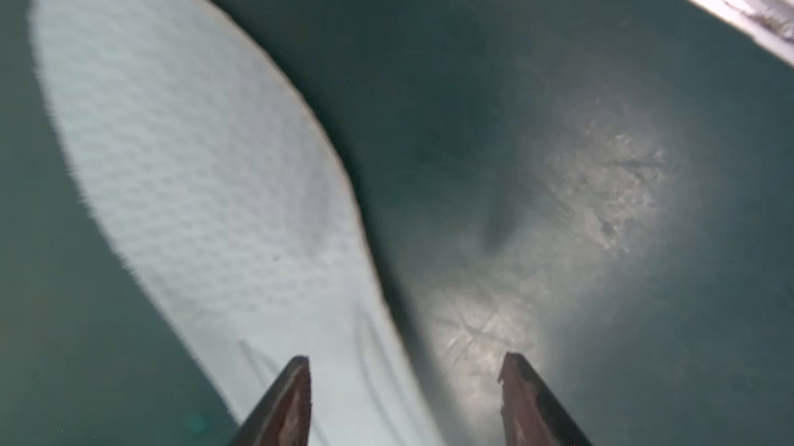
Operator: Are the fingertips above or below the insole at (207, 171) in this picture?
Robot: Below
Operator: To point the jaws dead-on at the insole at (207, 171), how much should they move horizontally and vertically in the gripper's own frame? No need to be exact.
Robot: Left by 7 centimeters and up by 3 centimeters
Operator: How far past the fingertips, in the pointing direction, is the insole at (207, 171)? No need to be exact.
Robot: About 5 centimeters
